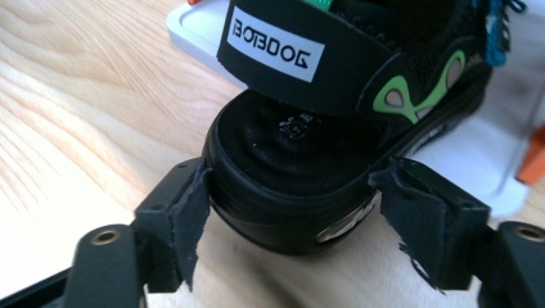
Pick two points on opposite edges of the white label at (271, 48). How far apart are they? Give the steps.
Real size ≈ 1.0 cm
Edges: (265, 63), (280, 28)
Apparent size = √((280 - 265)² + (63 - 28)²) = 38 px
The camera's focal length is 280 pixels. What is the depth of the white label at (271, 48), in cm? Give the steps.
Depth = focal length × real size / apparent size = 280 × 1.0 / 38 = 7.4 cm
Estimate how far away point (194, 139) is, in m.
0.156
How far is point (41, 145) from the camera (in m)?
0.152
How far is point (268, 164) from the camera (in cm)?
8.3
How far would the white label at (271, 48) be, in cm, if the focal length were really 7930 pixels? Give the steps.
Depth = focal length × real size / apparent size = 7930 × 1.0 / 38 = 208.7 cm
